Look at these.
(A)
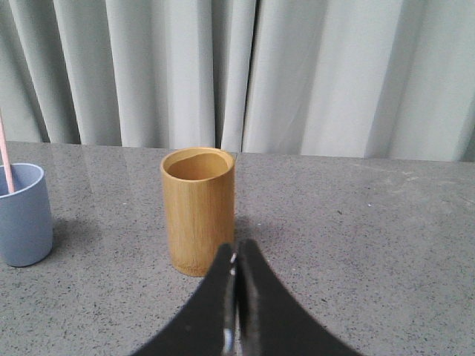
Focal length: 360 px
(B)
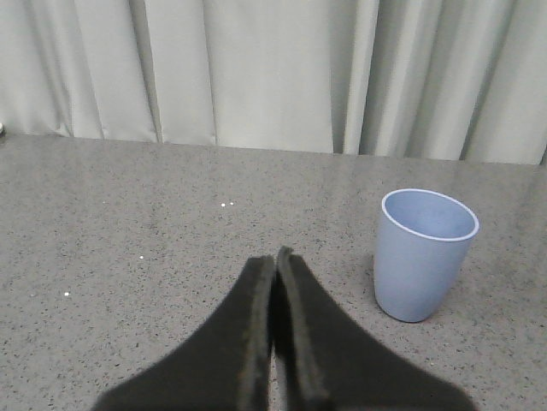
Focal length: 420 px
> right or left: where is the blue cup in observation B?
right
